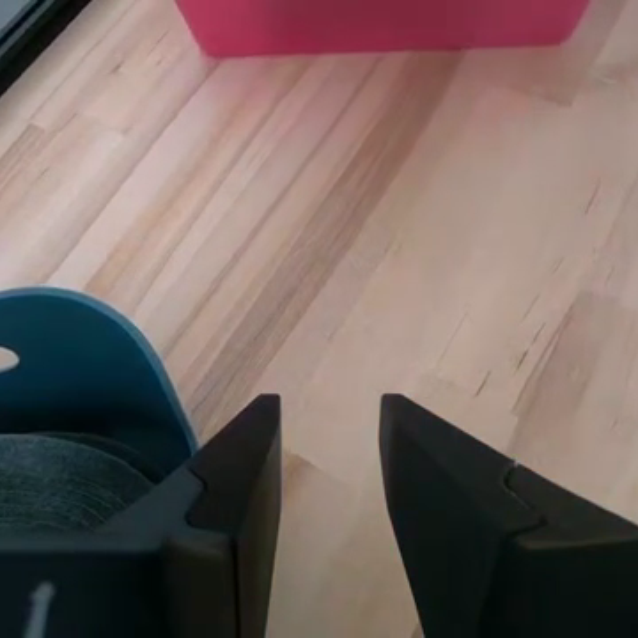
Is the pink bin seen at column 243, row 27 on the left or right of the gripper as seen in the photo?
I'd say left.
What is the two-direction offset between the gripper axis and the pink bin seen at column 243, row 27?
Shift 1.4 in to the left and 4.3 in up.
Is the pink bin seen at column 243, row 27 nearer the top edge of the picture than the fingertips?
Yes.
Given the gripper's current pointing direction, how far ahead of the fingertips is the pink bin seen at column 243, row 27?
Roughly 11.7 in ahead of the tips.
